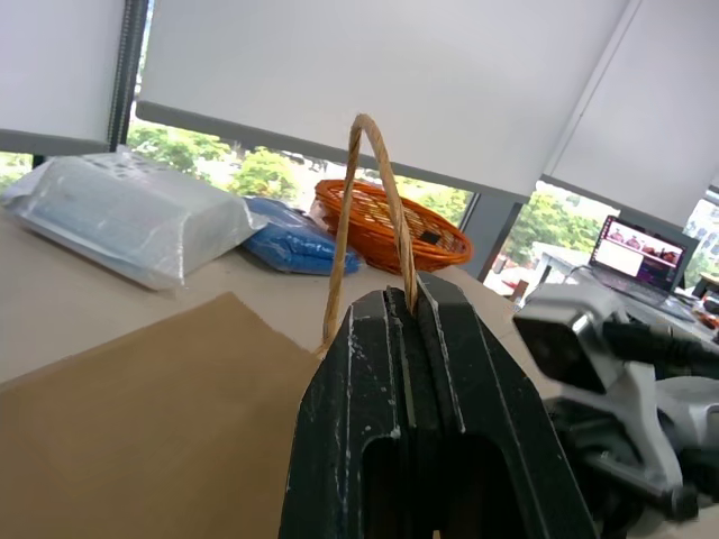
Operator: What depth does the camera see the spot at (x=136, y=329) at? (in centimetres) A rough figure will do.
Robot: It's 35 cm away.
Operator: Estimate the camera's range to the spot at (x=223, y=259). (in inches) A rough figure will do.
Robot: Around 20 in.
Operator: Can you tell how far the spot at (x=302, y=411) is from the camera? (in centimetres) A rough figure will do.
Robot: It's about 6 cm away.
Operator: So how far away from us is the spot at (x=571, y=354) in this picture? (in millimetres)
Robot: That's 194 mm.
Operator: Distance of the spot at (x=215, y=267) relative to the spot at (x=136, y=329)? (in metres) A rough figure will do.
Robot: approx 0.15 m
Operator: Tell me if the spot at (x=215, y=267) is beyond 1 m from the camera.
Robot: No.
